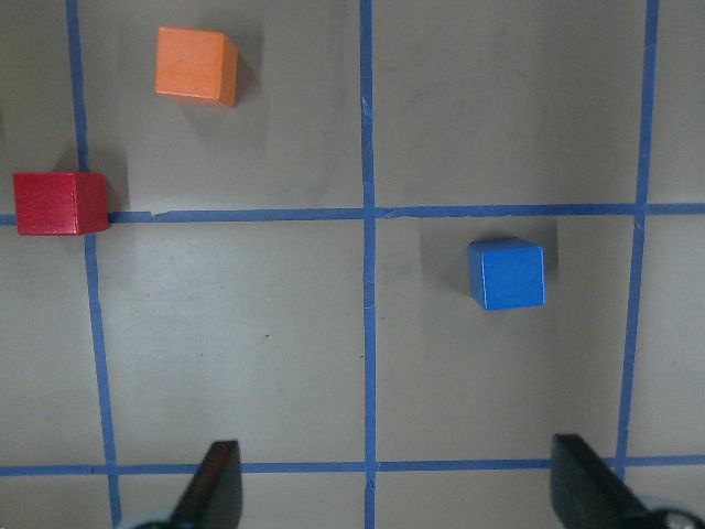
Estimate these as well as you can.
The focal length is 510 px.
Scanning the photo from left to right, which object comes up first: the red block at <55, 203> or the blue block at <508, 280>?
the red block

If this photo were printed on thin paper and held up to a light, would the blue block at <508, 280> look to the right or left of the red block at <55, 203> when seen from the back?
left

